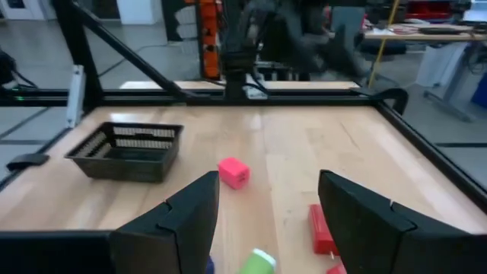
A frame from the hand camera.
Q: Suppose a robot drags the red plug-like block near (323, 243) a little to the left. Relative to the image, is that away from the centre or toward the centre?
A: Toward the centre
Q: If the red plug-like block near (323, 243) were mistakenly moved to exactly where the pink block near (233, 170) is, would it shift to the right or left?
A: Left
